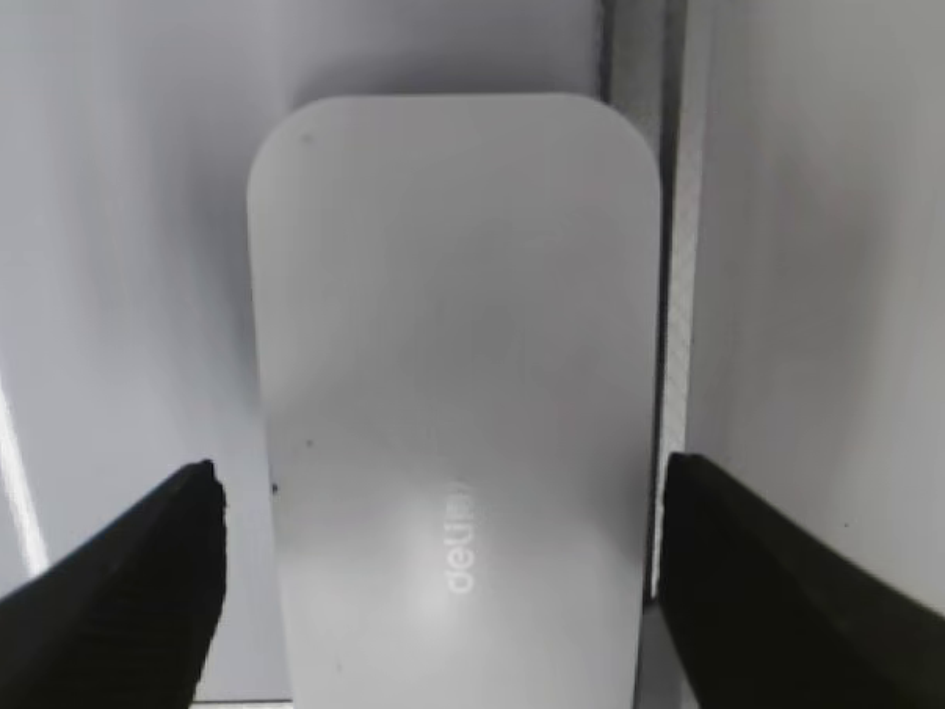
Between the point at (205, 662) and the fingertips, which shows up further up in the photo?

the fingertips

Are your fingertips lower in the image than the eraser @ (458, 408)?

yes

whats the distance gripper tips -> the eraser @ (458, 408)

1.6 cm

